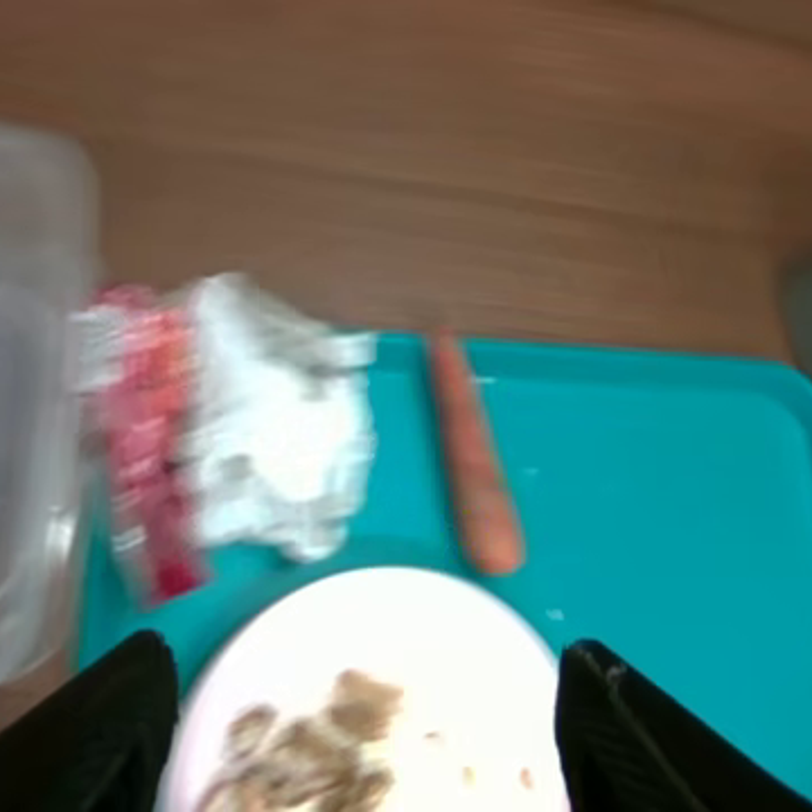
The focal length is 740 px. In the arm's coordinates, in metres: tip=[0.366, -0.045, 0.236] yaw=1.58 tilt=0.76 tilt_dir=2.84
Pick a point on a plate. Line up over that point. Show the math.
Plate: at (404, 623)
Spot straight below the gripper: (211, 620)
Gap right in the image ≈ 0.084 m
Gap up in the image ≈ -0.002 m
Image right, in the arm's axes = (cos(yaw), sin(yaw)) = (cos(1.58), sin(1.58)) = (-0.009, 1.000)
Image up, in the arm's axes = (-sin(yaw), cos(yaw)) = (-1.000, -0.009)
Move = gap right * image right + gap up * image up = 0.084 * (-0.009, 1.000) + (-0.002) * (-1.000, -0.009) = (0.001, 0.084) m
Target = tip + move = (0.366, -0.045) + (0.001, 0.084) = (0.367, 0.039) m
Distance to move = sqrt(0.001^2 + 0.084^2) = 0.084 m
Lined up before moving (within 0.02 m)? 0.084 >= 0.02, so no
